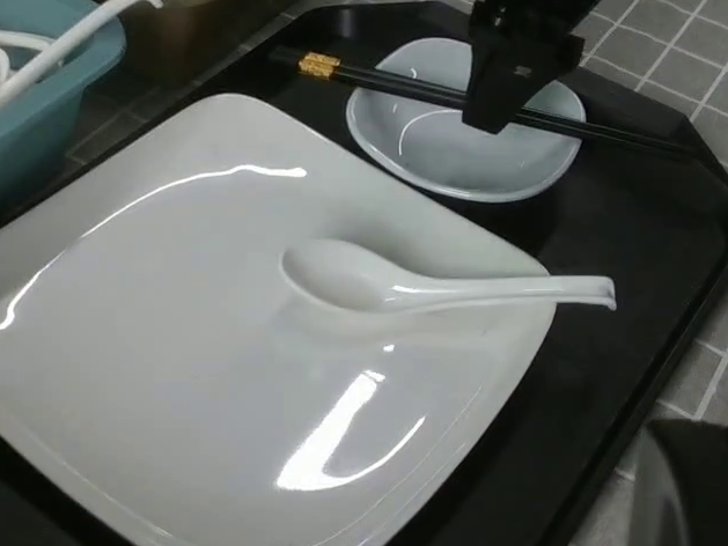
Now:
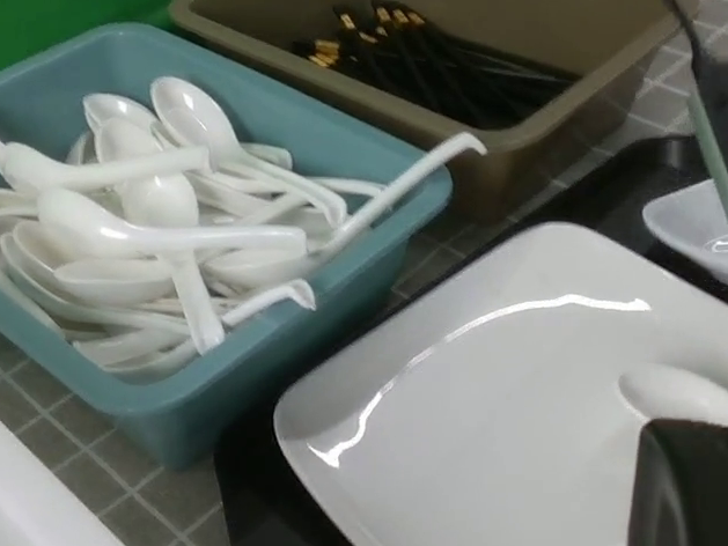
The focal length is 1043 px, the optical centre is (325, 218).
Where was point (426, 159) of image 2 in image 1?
[98, 10]
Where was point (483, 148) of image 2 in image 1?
[158, 1]
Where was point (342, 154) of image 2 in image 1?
[7, 4]
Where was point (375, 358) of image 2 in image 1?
[42, 226]
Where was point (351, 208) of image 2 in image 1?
[15, 63]
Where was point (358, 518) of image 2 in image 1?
[17, 394]
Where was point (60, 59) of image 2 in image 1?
out of view
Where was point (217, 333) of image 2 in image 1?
out of view
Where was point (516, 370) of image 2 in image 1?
[192, 238]
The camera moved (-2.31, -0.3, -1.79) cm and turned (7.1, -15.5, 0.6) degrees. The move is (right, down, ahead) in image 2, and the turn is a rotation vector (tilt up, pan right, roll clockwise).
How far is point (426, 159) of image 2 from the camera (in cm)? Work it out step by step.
In image 1: (98, 10)
Lens distortion: small
With the camera's turn undone = (98, 10) rotated by (-7.1, 15.5, -0.6) degrees = (384, 146)
Shift in x = 384 - 426 = -42 px
Pixels from centre = 384 - 325 = 59 px
Depth = (focal length · move right - pixels from centre · move ahead) / shift = (1043 · (-2.31) - 59 · (-1.79)) / (-42) = (-2409.33 - (-105.61)) / (-42) = -2303.72 / (-42) = 54.9 cm
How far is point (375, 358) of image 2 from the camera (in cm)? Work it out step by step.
In image 1: (42, 226)
Lens distortion: small
With the camera's turn undone = (42, 226) rotated by (-7.1, 15.5, -0.6) degrees = (331, 356)
Shift in x = 331 - 375 = -44 px
Pixels from centre = 331 - 325 = 6 px
Depth = (focal length · move right - pixels from centre · move ahead) / shift = (1043 · (-2.31) - 6 · (-1.79)) / (-44) = (-2409.33 - (-10.74)) / (-44) = -2398.59 / (-44) = 54.5 cm
